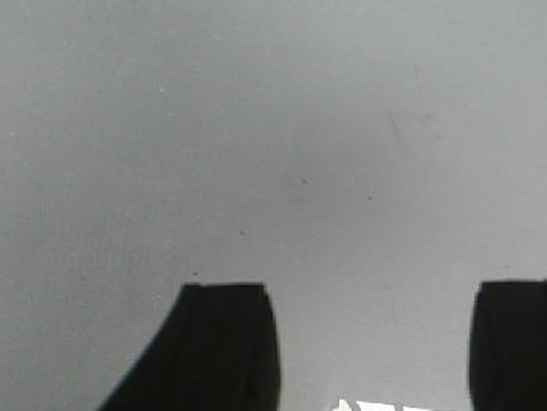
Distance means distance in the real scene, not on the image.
Q1. What's the length of the vector from point (375, 362) to point (189, 182)?
A1. I get 9.2 centimeters.

Q2. What's the length of the vector from point (259, 138) to point (251, 290)?
A2. Roughly 17.6 centimeters.

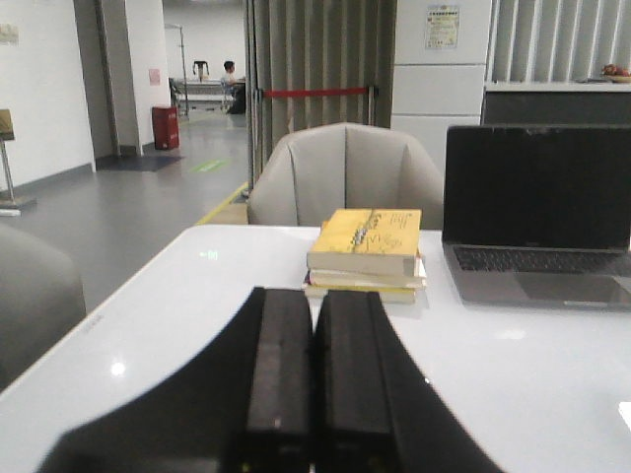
Q3. What's the length of the vector from point (1, 271) to point (49, 358)?
A3. I get 23.6 centimeters.

Q4. What's the length of the vector from point (183, 277) to point (206, 377)?
A4. Roughly 67.6 centimeters.

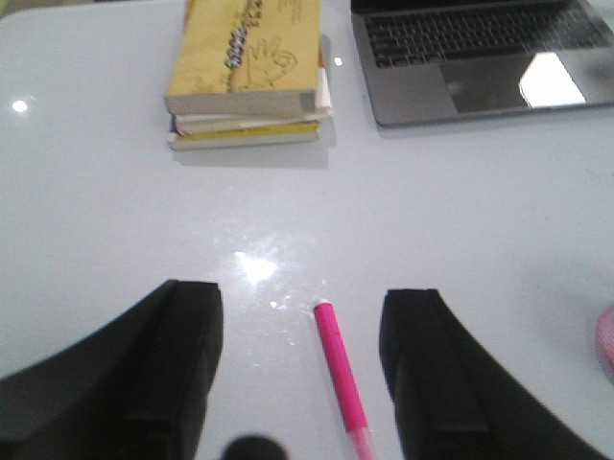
Q5. What's the length of the vector from point (192, 308) to point (217, 308)?
A5. I get 0.6 centimeters.

Q6. What's the length of the vector from point (361, 231) to point (460, 84)?
A6. Roughly 21.8 centimeters.

